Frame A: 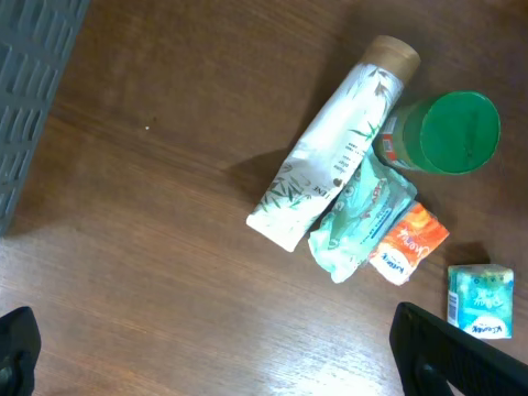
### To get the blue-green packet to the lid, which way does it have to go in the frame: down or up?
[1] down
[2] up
2

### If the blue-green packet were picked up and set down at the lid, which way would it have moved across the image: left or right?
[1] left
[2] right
2

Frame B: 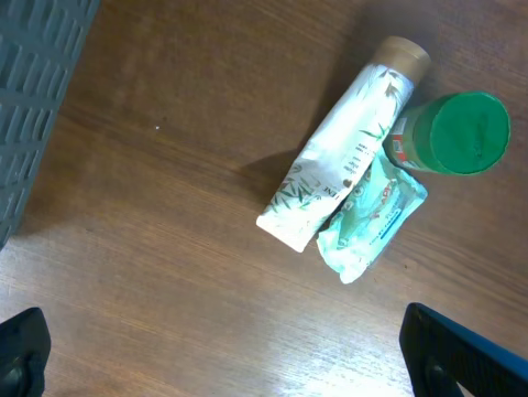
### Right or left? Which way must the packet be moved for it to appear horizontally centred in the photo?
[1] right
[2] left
2

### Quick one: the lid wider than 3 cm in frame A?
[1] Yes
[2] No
1

